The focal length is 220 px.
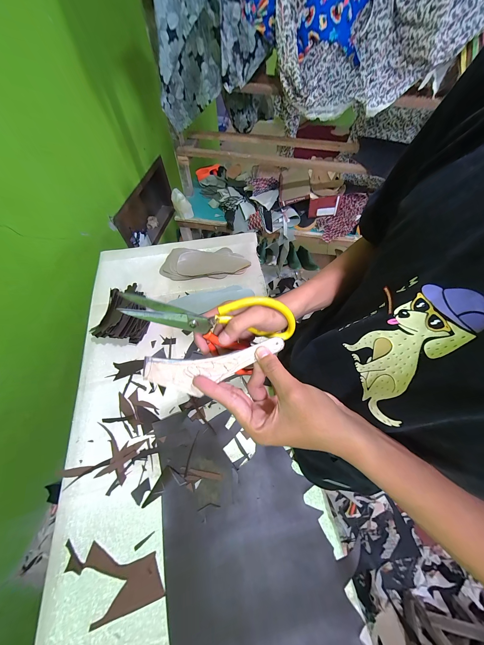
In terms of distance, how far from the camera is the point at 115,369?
25.18 inches

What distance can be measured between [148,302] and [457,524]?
377 mm

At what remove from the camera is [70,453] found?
53.8cm

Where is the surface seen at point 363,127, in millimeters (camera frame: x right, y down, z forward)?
(533, -851, 955)

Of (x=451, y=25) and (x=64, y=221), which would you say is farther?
(x=64, y=221)

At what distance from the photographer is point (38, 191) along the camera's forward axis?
1.194 metres

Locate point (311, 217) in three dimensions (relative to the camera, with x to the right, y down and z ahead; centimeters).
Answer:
(33.9, -51.2, 106.4)

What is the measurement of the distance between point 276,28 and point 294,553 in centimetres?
129.7

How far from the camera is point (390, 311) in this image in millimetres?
209

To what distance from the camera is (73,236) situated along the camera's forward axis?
4.895ft

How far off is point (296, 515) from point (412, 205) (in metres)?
0.604

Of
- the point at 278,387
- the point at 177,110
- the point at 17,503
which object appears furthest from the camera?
the point at 17,503

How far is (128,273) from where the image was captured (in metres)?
0.791

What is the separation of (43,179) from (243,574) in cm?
179.2

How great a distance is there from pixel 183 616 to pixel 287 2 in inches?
55.71

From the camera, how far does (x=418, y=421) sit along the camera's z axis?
190 mm

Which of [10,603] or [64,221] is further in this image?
[64,221]

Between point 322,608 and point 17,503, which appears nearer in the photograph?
point 322,608

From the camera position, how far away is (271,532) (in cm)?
47.0

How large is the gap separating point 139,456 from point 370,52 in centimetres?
126.3

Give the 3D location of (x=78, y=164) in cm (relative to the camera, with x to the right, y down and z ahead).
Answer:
(-89.7, -86.6, 119.9)

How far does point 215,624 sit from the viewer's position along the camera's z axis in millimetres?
402

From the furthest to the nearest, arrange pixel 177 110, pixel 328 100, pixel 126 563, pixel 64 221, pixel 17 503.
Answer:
pixel 64 221, pixel 17 503, pixel 177 110, pixel 328 100, pixel 126 563
